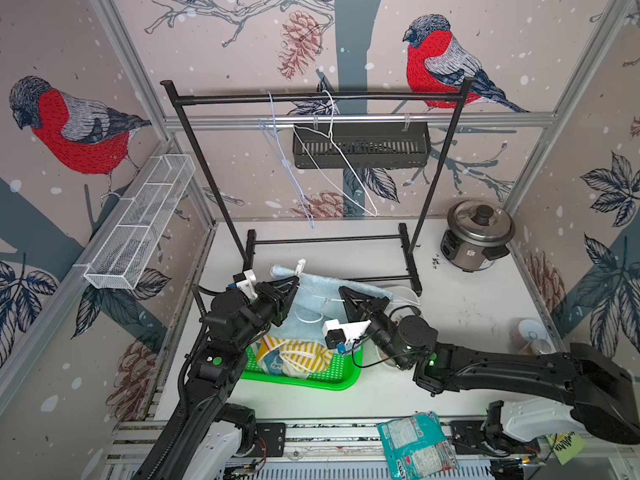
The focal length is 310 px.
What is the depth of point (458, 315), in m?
0.966
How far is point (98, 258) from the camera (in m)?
0.668
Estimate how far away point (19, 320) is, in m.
0.549
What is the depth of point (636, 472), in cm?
71.6
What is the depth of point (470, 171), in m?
1.135
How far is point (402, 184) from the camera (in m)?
1.169
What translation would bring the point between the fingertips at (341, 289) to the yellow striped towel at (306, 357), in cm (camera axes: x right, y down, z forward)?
-9.5, 20.2, 13.4
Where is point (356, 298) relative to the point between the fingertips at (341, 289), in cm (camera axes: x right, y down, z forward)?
3.2, 2.1, -0.6
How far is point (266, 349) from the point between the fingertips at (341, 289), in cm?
29.5
